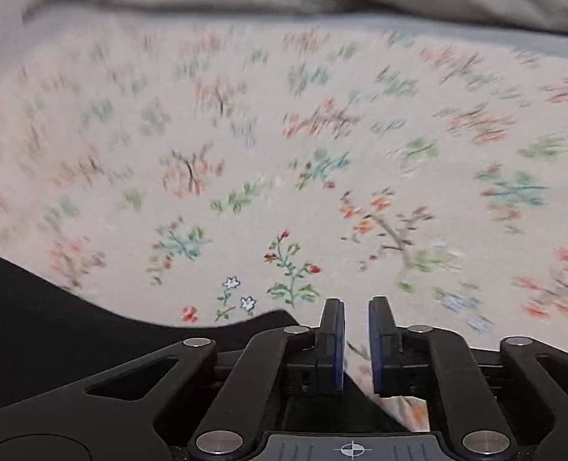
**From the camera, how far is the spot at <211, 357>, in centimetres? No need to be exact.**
9 cm

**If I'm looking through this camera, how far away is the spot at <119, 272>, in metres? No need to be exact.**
0.27 m

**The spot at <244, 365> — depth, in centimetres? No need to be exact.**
8 cm

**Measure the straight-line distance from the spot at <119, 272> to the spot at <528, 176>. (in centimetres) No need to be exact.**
26 cm

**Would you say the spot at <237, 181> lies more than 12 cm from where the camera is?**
Yes

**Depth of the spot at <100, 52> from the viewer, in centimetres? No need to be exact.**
50 cm

